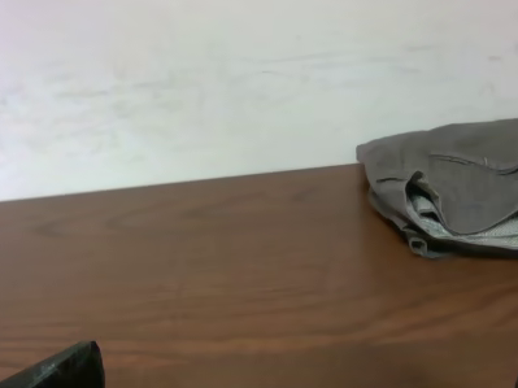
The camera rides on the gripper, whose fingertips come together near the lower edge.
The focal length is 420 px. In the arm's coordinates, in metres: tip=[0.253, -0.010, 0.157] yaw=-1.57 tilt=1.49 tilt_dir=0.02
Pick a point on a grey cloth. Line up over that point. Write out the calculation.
Grey cloth: at (486, 186)
Where the gripper would land: below the image
Gap right in the image ~ 0.162 m
Gap up in the image ~ 0.338 m
Image right, in the arm's axes = (cos(yaw), sin(yaw)) = (cos(-1.57), sin(-1.57)) = (0.001, -1.000)
Image up, in the arm's axes = (-sin(yaw), cos(yaw)) = (1.000, 0.001)
Move = gap right * image right + gap up * image up = 0.162 * (0.001, -1.000) + 0.338 * (1.000, 0.001) = (0.338, -0.162) m
Target = tip + move = (0.253, -0.010) + (0.338, -0.162) = (0.591, -0.172) m
Distance to move = sqrt(0.338**2 + (-0.162)**2) = 0.375 m
Lined up already (within 0.02 m)? 0.375 >= 0.02, so no
